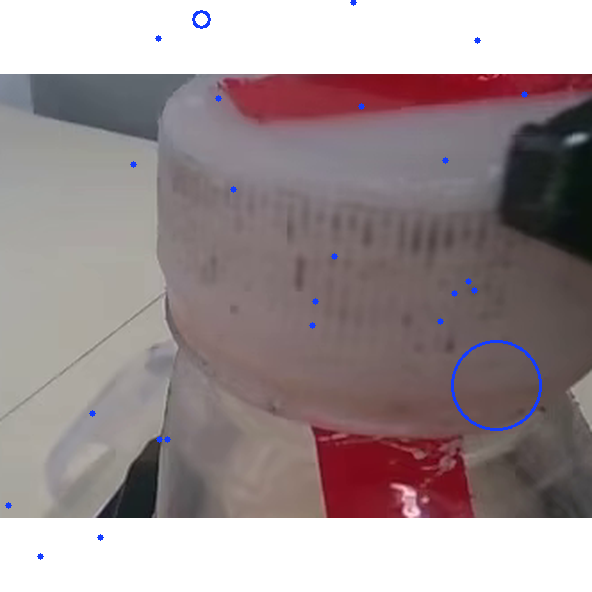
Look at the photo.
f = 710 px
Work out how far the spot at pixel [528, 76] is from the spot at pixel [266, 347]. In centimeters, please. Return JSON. {"value_cm": 3.6}
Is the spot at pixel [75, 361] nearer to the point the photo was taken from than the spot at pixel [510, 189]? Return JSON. {"value": false}
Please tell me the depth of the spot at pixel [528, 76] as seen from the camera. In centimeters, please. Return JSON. {"value_cm": 6.7}
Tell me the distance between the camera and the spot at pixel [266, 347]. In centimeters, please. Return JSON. {"value_cm": 5.6}
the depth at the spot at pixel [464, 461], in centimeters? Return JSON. {"value_cm": 5.8}
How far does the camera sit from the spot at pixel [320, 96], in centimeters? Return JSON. {"value_cm": 6.4}
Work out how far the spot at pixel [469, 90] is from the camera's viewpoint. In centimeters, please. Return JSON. {"value_cm": 6.6}
